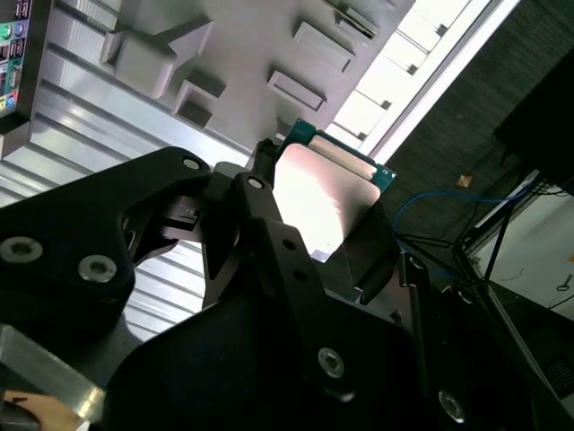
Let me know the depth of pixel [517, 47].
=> about 41.7 inches
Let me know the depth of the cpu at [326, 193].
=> about 6.2 inches
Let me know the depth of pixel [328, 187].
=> about 6.1 inches
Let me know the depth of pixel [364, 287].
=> about 5.3 inches
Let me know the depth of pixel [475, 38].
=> about 12.4 inches
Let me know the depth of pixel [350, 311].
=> about 3.4 inches
